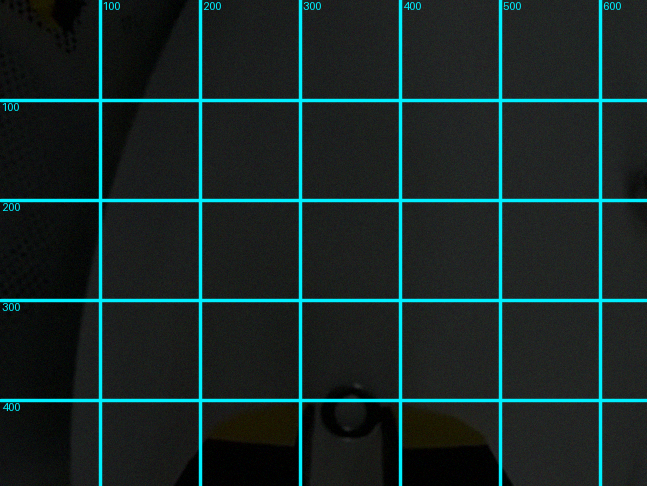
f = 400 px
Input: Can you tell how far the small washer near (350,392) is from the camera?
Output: About 5.0 inches.
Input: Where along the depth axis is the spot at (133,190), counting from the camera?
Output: About 5.8 inches.
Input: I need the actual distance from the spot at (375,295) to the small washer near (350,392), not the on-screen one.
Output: About 1.3 inches.
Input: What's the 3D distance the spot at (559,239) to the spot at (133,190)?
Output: About 6.6 inches.
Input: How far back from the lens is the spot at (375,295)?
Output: About 5.3 inches.
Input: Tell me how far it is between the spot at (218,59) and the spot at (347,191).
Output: About 3.3 inches.
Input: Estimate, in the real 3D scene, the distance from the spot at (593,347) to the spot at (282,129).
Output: About 5.8 inches.
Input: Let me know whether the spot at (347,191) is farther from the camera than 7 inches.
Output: No.
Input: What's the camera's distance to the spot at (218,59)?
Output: About 6.3 inches.
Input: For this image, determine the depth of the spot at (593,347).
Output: About 4.9 inches.
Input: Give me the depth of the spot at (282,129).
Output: About 5.9 inches.
